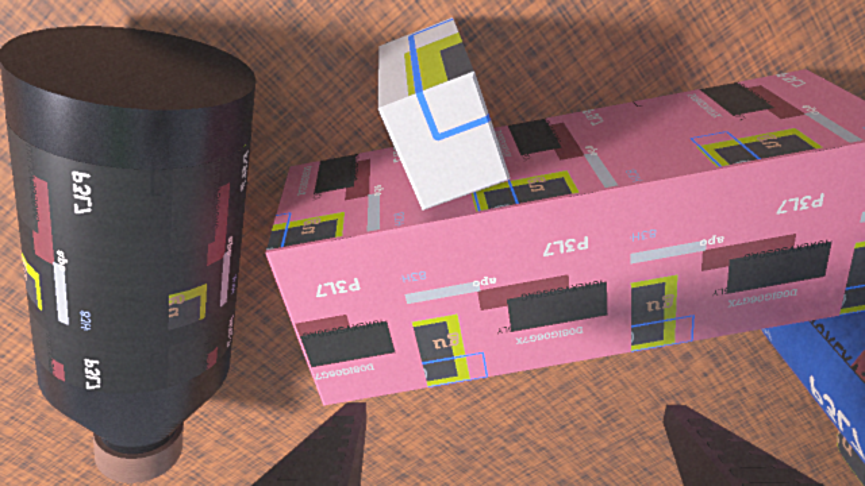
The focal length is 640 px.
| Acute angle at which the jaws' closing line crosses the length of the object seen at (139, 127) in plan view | 77 deg |
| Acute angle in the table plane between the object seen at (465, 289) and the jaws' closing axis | 10 deg |
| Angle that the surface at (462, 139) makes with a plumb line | 90 deg |
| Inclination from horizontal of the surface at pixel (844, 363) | 90 deg |
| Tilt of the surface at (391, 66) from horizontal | 90 deg |
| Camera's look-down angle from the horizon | 58 deg |
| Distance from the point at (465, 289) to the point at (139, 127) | 9 centimeters |
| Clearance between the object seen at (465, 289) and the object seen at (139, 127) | 1 centimeter |
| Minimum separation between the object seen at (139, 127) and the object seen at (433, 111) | 3 centimeters |
